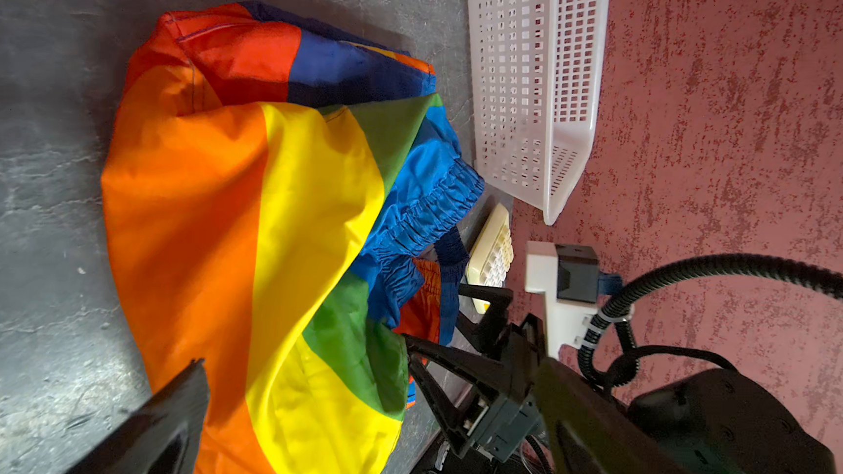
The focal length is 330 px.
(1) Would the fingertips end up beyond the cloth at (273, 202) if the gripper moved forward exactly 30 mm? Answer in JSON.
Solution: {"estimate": false}
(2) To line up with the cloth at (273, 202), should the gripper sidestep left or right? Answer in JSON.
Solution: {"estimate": "left"}
